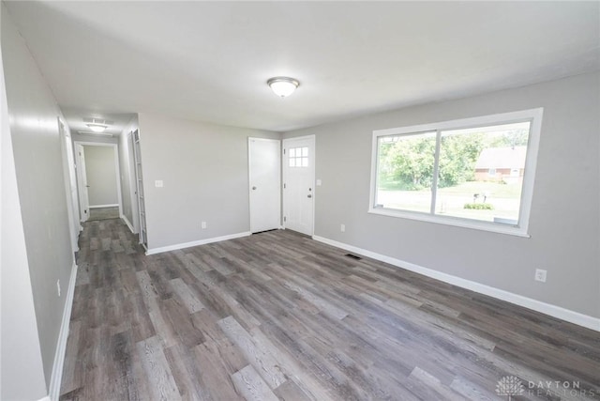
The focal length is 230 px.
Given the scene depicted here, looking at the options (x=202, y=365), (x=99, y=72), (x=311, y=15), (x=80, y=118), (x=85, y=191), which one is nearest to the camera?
(x=311, y=15)

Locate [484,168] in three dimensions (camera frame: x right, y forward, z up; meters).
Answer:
(2.17, 2.75, 0.38)

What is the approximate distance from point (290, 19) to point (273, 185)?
419cm

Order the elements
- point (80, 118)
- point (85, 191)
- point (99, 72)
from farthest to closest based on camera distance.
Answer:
point (85, 191), point (80, 118), point (99, 72)

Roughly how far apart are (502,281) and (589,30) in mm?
2349

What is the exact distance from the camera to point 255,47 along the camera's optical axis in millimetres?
1725

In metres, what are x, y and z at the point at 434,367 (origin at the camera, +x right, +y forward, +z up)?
(1.00, 1.73, -1.24)

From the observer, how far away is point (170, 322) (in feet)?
7.22

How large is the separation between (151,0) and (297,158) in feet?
13.1

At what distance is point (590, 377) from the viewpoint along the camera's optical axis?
5.49 ft

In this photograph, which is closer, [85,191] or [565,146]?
[565,146]

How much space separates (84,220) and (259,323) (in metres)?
6.73

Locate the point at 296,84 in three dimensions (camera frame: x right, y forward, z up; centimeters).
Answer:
(-3, 239, 119)

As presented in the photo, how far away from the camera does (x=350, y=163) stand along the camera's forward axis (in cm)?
410

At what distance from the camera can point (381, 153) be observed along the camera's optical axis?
3709mm

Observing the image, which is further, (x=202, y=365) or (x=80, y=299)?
(x=80, y=299)

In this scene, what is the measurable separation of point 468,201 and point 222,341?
10.3 ft

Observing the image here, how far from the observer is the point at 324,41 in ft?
5.43

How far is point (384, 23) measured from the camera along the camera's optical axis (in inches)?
57.4

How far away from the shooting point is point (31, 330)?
1.29 metres

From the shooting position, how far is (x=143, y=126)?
371cm

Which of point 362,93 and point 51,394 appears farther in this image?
point 362,93

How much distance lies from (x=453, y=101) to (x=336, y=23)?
7.19 feet
